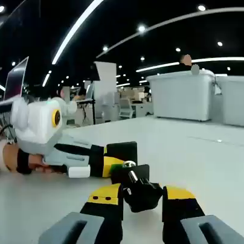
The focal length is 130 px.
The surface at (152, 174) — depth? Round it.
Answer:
19 cm
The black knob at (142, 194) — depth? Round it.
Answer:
9 cm
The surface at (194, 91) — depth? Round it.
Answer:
60 cm
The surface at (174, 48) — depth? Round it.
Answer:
353 cm
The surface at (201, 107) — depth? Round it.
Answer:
59 cm
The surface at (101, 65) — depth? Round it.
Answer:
442 cm
